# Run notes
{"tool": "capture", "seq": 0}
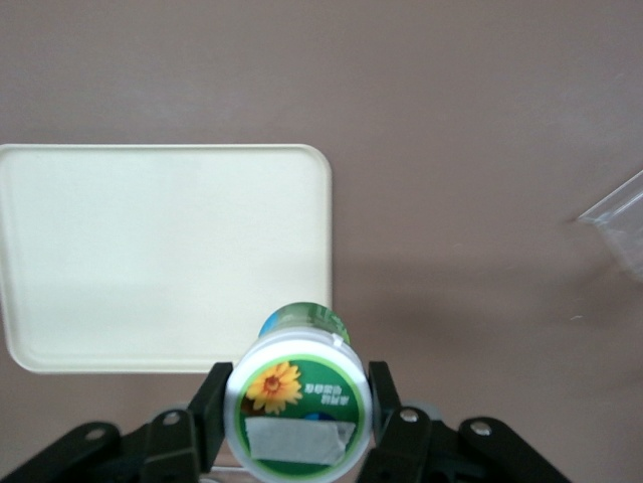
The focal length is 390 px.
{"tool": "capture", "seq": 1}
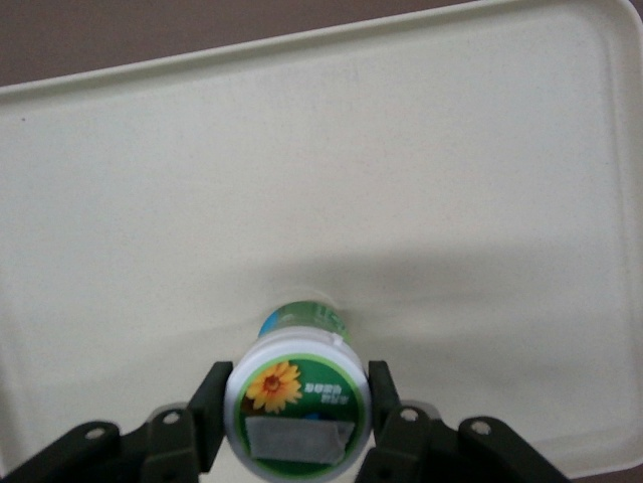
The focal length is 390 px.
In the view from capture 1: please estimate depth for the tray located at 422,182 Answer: 0.217 m
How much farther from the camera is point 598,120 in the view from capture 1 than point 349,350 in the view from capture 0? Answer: 0.069 m
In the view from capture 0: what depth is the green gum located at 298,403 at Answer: 0.134 m
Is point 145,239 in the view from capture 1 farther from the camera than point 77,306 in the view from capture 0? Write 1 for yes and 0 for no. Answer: 0
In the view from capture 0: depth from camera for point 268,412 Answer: 0.134 m
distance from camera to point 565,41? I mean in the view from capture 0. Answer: 0.415 m
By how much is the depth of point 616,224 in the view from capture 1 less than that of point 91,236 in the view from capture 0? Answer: 0.226 m
